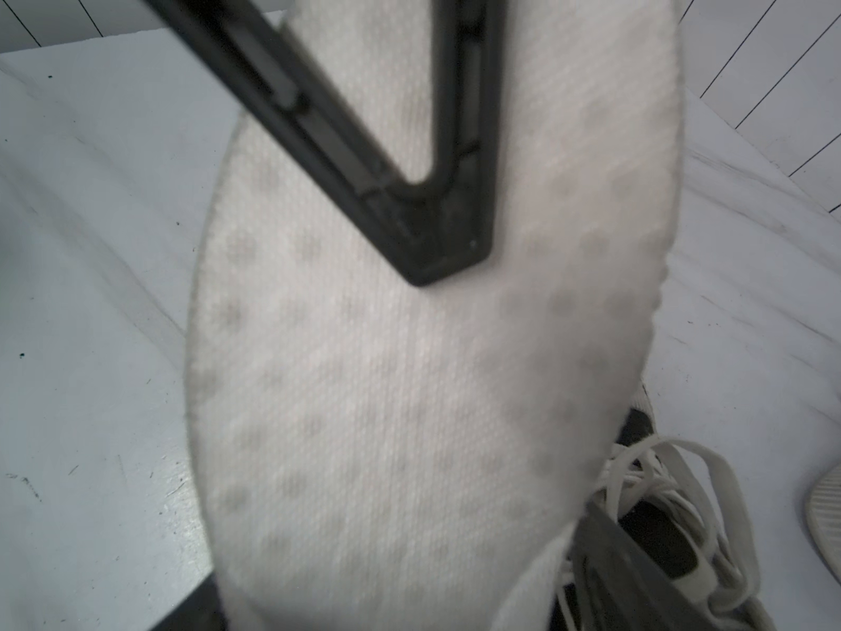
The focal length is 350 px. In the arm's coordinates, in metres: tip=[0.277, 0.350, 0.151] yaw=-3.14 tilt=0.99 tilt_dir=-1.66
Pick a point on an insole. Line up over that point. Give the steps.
Insole: pixel (406, 383)
Spot straight below the gripper: (402, 526)
Error right in the picture ≈ -0.012 m
Error up in the picture ≈ 0.017 m
Picture right, in the arm's axes = (cos(yaw), sin(yaw)) = (cos(-3.14), sin(-3.14)) = (-1.000, -0.002)
Picture up, in the arm's axes = (-sin(yaw), cos(yaw)) = (0.002, -1.000)
Move = error right × picture right + error up × picture up = -0.012 × (-1.000, -0.002) + 0.017 × (0.002, -1.000) = (0.012, -0.017) m
New position = tip + move = (0.277, 0.350) + (0.012, -0.017) = (0.289, 0.333) m
Distance to move = √(0.012² + (-0.017)²) = 0.021 m
Already lined up (within 0.02 m)? 0.021 ≥ 0.02, so no
